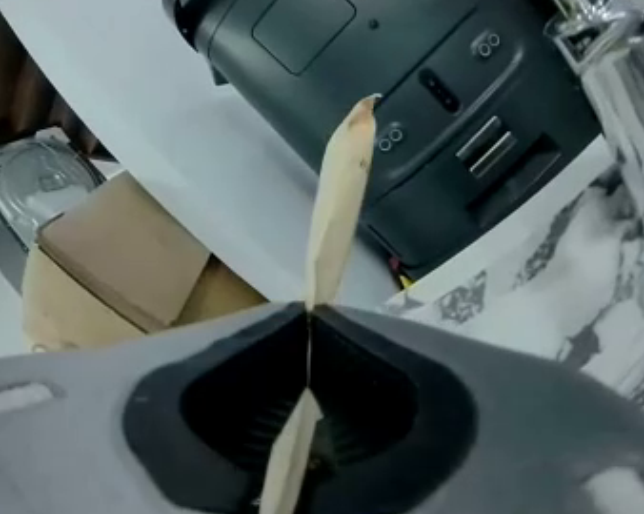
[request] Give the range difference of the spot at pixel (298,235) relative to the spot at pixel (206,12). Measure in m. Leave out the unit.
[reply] 0.298
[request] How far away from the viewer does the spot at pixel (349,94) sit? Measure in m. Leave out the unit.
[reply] 0.429
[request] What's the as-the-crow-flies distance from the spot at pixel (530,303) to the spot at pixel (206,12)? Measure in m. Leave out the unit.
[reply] 0.625
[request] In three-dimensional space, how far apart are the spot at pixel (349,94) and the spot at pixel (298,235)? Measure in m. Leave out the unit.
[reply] 0.344
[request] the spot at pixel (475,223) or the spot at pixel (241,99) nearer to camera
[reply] spot at pixel (475,223)
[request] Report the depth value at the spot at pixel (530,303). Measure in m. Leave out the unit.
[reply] 0.190
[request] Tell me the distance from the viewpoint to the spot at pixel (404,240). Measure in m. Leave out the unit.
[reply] 0.613
